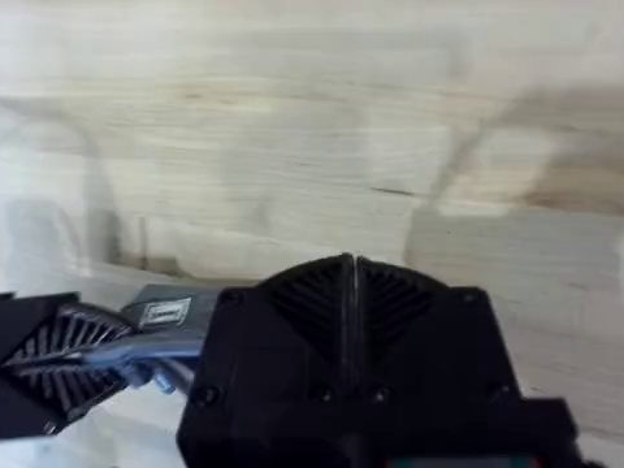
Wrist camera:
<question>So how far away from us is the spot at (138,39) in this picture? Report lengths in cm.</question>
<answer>38.3 centimeters</answer>
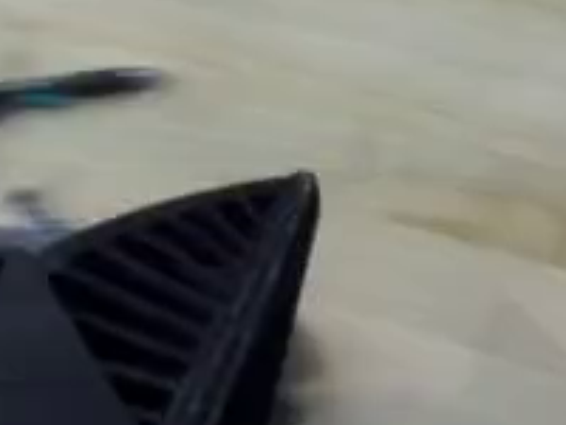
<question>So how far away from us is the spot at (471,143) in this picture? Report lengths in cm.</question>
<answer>49.3 centimeters</answer>
